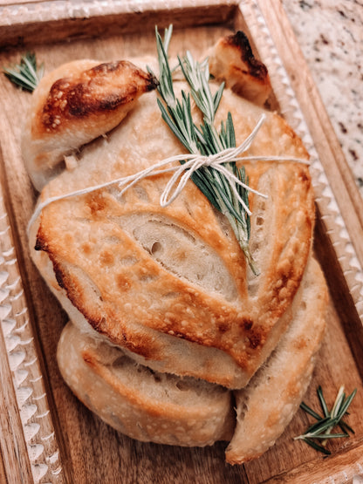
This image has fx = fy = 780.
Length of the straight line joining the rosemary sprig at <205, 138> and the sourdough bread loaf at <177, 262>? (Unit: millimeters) 83 mm
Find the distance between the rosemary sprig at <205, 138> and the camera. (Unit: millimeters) 500 mm
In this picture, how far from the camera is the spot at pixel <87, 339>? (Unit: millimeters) 496 mm
